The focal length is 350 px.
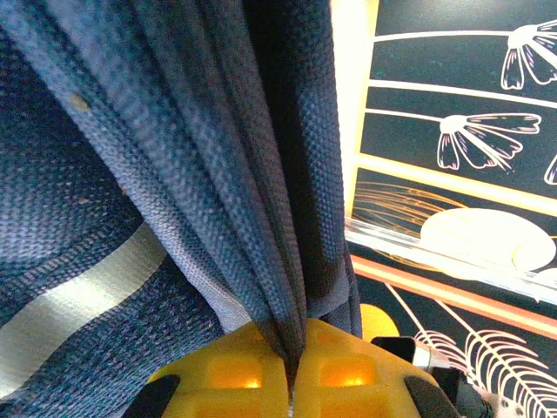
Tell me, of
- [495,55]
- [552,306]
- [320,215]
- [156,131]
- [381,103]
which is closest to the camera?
[156,131]

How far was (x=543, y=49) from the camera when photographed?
0.394 metres

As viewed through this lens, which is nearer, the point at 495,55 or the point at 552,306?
the point at 495,55

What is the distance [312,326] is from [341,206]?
1.20 inches

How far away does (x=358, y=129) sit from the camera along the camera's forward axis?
607mm

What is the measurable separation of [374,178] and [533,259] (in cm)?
37.9

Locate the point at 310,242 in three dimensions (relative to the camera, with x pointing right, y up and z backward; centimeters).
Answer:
(0.8, -0.8, -8.6)

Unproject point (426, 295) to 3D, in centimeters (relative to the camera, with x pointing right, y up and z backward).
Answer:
(35.2, -19.8, -80.3)

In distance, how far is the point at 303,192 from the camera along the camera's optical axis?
7.8cm

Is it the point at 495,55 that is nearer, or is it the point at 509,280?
the point at 495,55

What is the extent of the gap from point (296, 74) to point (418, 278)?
85.3 centimetres

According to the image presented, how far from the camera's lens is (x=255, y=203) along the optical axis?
6.1 cm

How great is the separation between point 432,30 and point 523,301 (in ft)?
2.078

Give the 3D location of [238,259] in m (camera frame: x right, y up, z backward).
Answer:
(-0.007, -0.009, -0.066)

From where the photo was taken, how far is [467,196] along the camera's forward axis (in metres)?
0.647

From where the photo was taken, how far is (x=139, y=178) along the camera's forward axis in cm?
6.3

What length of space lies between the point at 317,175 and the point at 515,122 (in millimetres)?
537

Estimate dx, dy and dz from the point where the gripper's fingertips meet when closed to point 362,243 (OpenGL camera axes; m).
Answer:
(0.215, -0.047, -0.776)

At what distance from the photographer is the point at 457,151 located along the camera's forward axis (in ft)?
1.860

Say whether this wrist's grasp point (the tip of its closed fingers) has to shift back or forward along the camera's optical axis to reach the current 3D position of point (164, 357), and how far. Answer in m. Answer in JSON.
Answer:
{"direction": "forward", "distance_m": 0.023}

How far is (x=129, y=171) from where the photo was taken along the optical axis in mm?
63

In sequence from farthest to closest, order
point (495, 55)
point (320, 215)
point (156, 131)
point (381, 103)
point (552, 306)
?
point (552, 306)
point (381, 103)
point (495, 55)
point (320, 215)
point (156, 131)

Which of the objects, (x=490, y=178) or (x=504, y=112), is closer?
(x=504, y=112)

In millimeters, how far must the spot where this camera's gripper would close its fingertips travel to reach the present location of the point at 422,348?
114

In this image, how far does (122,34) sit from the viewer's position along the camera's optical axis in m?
0.046

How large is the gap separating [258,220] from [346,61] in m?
0.502

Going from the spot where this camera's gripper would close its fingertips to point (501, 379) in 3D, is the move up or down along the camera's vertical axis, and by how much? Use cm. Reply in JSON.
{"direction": "down", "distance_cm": 31.4}
